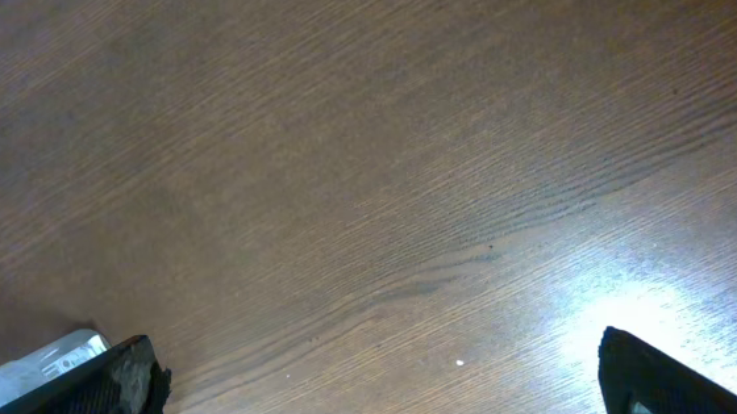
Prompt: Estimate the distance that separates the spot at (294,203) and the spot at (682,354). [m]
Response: Approximately 0.303 m.

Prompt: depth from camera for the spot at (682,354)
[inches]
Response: Approximately 12.3 in.

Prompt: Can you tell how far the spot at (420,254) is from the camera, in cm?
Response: Approximately 31.2 cm.

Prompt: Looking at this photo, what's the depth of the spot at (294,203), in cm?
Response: Approximately 31.1 cm.

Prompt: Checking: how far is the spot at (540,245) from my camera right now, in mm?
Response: Approximately 307 mm.

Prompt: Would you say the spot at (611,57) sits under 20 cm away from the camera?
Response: No.

